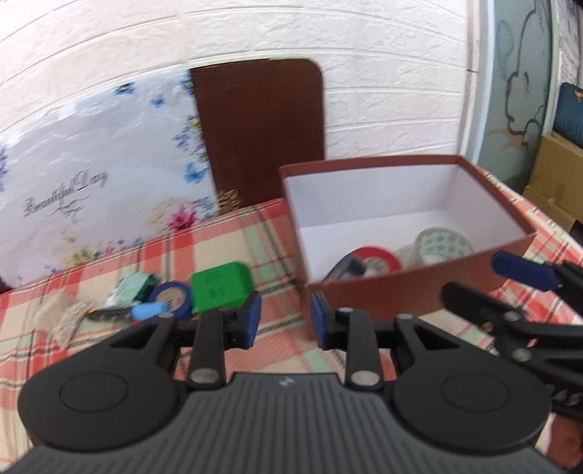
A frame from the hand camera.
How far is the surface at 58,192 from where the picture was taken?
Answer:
29.9cm.
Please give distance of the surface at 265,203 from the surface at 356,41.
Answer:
33.6cm.
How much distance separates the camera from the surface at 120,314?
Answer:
26.0cm.
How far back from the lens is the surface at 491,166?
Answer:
73.2cm.
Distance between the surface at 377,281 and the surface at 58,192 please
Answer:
43.0cm.
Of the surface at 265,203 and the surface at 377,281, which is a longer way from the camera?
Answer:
The surface at 265,203.
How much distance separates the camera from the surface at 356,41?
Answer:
37.5cm.
